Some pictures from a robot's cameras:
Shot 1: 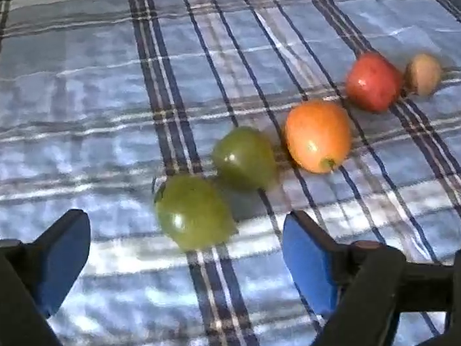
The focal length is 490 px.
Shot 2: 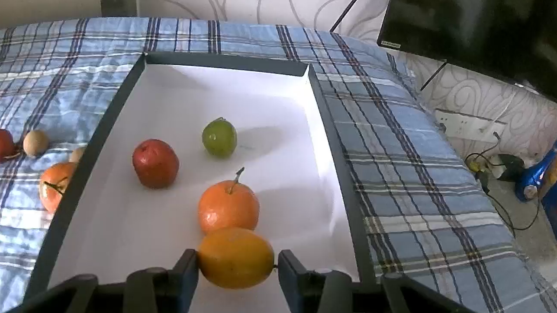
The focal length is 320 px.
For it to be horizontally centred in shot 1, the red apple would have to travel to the left.
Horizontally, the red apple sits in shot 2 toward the left.
